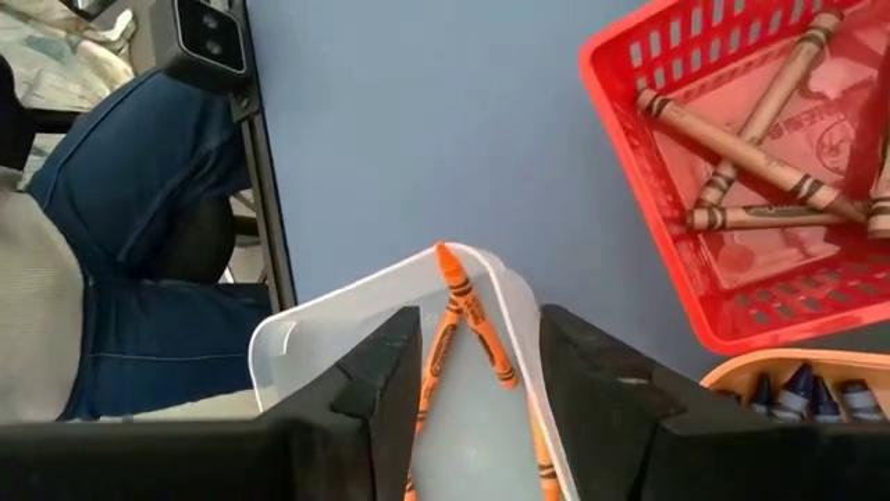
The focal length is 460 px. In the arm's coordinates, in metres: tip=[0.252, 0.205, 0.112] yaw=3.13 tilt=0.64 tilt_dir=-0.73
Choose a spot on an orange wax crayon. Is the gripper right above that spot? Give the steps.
Orange wax crayon: at (459, 283)
Where the gripper would land: (586, 300)
Gap right in the image ≈ -0.033 m
Gap up in the image ≈ 0.009 m
Image right, in the arm's axes = (cos(yaw), sin(yaw)) = (cos(3.13), sin(3.13)) = (-1.000, 0.012)
Image up, in the arm's axes = (-sin(yaw), cos(yaw)) = (-0.012, -1.000)
Move = gap right × image right + gap up × image up = -0.033 × (-1.000, 0.012) + 0.009 × (-0.012, -1.000) = (0.033, -0.009) m
Target = tip + move = (0.252, 0.205) + (0.033, -0.009) = (0.285, 0.196) m
Length of the move = √(0.033² + (-0.009)²) = 0.034 m
Lined up (within 0.02 m)? 0.034 ≥ 0.02, so no
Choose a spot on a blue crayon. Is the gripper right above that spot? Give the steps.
Blue crayon: at (793, 401)
Where the gripper would land: (586, 300)
Gap right in the image ≈ 0.075 m
Gap up in the image ≈ -0.033 m
Image right, in the arm's axes = (cos(yaw), sin(yaw)) = (cos(3.13), sin(3.13)) = (-1.000, 0.012)
Image up, in the arm's axes = (-sin(yaw), cos(yaw)) = (-0.012, -1.000)
Move = gap right × image right + gap up × image up = 0.075 × (-1.000, 0.012) + (-0.033) × (-0.012, -1.000) = (-0.075, 0.034) m
Target = tip + move = (0.252, 0.205) + (-0.075, 0.034) = (0.177, 0.239) m
Length of the move = √((-0.075)² + 0.034²) = 0.082 m
Lined up (within 0.02 m)? 0.082 ≥ 0.02, so no
